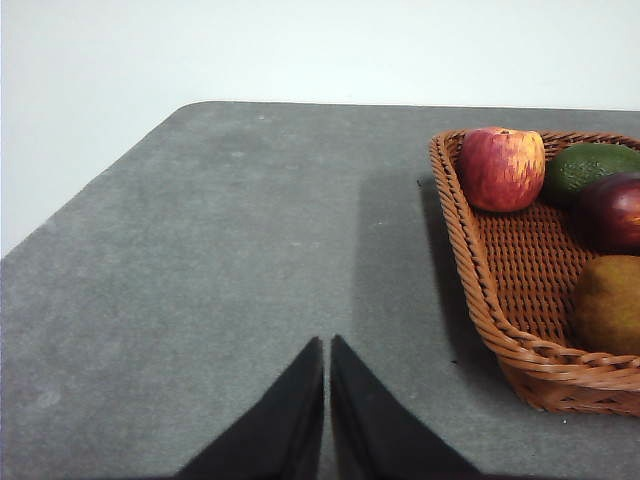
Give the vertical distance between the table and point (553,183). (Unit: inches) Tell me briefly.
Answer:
It's 1.5in up.
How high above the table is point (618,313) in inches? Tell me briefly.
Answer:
It's 1.9in up.
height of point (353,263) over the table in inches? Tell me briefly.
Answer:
Its height is 0.0in.
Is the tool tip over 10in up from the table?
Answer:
No
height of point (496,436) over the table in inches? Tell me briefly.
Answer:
It's 0.0in up.
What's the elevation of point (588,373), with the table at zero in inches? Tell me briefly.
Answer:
Its height is 2.3in.
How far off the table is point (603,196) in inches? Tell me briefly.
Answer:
Its height is 2.2in.
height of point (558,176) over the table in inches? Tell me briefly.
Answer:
Its height is 1.7in.
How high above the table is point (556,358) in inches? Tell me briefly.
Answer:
It's 2.3in up.
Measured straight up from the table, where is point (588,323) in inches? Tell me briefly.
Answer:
Its height is 1.5in.
